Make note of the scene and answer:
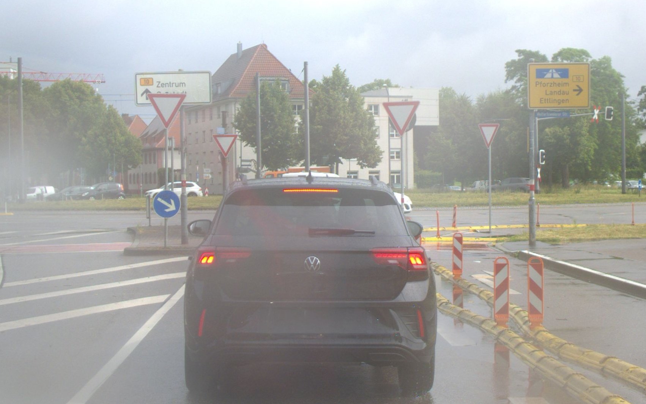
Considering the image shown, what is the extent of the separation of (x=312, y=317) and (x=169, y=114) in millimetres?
19132

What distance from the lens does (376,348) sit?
8.55m

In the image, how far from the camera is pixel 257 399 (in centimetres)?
858

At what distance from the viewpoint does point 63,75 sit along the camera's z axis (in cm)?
3086

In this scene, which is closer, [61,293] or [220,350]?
[220,350]

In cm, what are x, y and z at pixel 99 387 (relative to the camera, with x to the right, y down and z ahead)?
(-164, 135, 950)

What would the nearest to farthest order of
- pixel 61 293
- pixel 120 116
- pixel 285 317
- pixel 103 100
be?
pixel 285 317
pixel 61 293
pixel 120 116
pixel 103 100

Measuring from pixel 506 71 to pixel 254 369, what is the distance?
24.1 m

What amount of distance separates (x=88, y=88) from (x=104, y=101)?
573mm

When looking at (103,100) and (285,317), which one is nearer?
(285,317)

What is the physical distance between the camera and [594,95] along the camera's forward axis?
31.5 metres

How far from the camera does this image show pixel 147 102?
31.2 metres

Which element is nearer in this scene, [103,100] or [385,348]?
[385,348]

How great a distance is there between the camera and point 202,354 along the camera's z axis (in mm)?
8564

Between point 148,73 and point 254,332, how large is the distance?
76.6ft

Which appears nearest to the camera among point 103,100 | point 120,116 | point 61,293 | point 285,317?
point 285,317

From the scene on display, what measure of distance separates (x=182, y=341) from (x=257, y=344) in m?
0.50

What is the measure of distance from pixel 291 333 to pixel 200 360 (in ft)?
2.04

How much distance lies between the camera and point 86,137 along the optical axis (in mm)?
26974

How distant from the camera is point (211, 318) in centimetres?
856

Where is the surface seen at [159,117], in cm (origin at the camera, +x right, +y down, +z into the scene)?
(-342, -174, 2716)

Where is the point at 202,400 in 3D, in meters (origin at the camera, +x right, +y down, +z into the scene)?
(-0.80, 1.30, 8.59)

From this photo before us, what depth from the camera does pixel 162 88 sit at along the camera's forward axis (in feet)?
102
